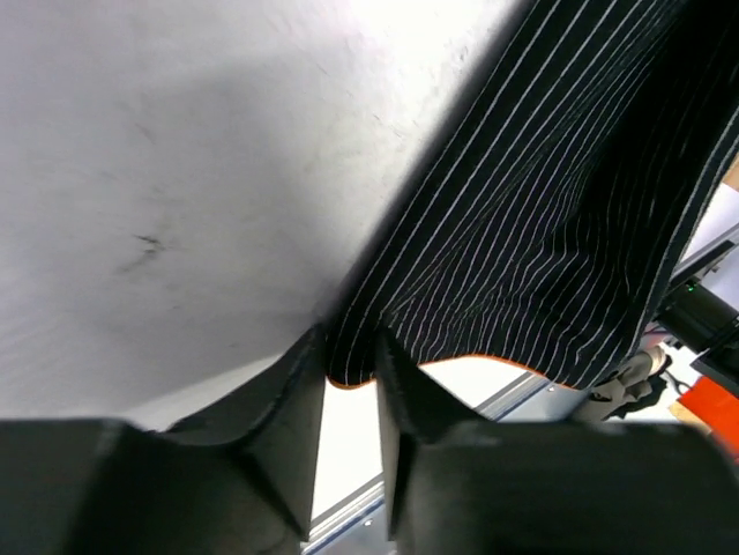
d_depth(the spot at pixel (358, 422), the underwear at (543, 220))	7.1 cm.
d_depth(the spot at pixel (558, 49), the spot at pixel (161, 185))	2.4 cm.
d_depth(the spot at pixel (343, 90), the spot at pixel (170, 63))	2.1 cm.
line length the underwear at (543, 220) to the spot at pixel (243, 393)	12.2 cm.
